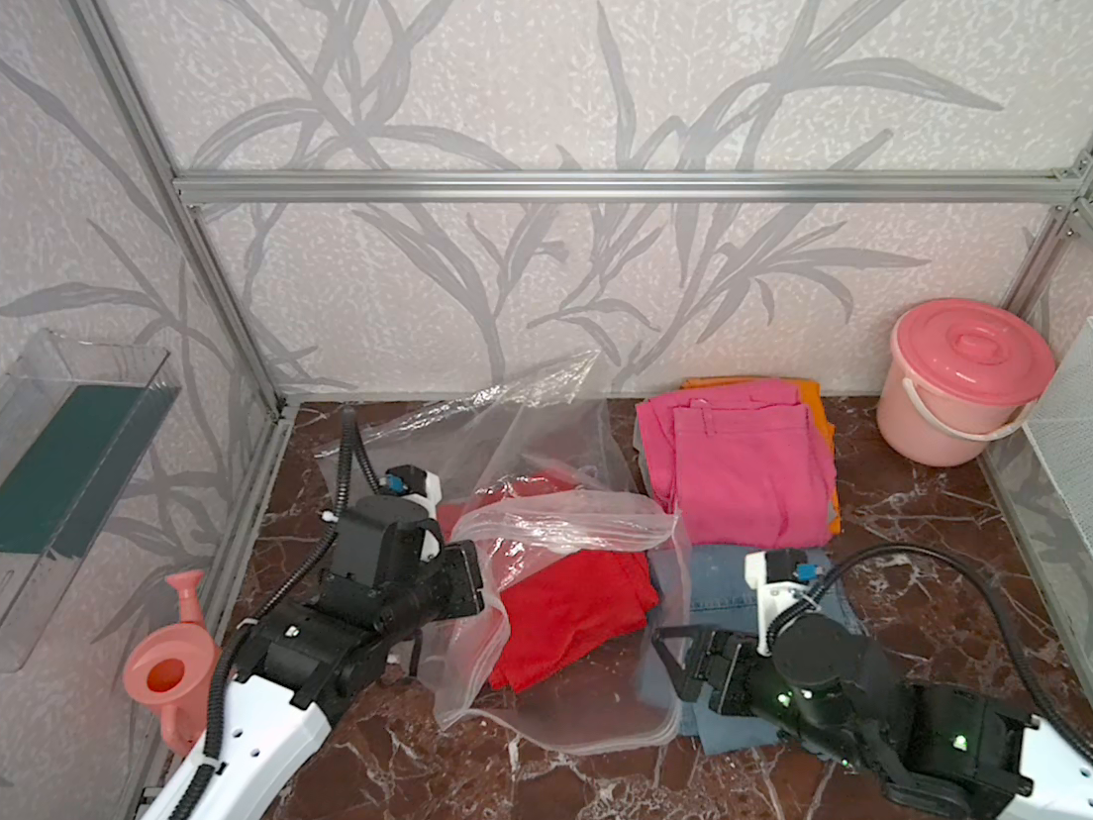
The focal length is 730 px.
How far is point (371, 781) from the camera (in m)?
0.844
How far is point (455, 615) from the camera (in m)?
0.669
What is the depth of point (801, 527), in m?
0.999
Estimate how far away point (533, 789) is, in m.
0.841
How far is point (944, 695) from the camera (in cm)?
52.0
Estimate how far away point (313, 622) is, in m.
0.523
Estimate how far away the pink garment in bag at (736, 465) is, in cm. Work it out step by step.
Edges: (643, 477), (829, 453)
Physical span ~ 27.2 cm
Span in pixels = sqrt((829 - 643)**2 + (477 - 453)**2) = 188 px
Distance = focal length * physical span / span in pixels = 730 * 27.2 / 188 = 105.6 cm
